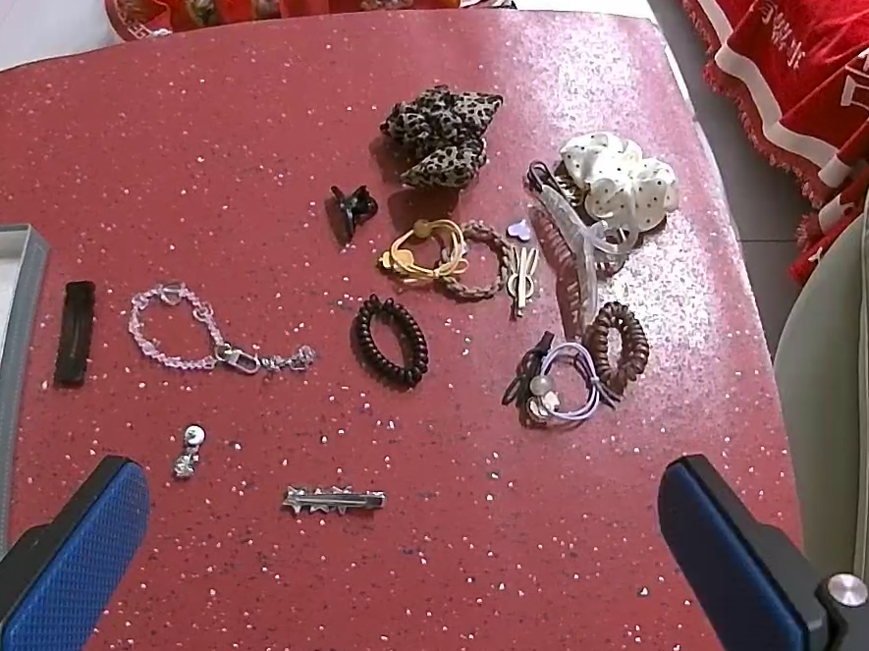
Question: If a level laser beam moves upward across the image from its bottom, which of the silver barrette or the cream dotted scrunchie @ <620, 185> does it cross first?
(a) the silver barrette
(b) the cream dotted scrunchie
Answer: (a) the silver barrette

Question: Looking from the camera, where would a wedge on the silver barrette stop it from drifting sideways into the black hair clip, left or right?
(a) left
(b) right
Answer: (a) left

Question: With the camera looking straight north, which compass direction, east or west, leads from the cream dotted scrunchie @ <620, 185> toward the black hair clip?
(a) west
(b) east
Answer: (a) west

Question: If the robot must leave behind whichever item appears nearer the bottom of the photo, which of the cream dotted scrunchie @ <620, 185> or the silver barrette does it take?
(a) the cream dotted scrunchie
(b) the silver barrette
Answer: (a) the cream dotted scrunchie

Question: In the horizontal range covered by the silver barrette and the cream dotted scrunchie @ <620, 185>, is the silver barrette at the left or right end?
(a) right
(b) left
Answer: (b) left

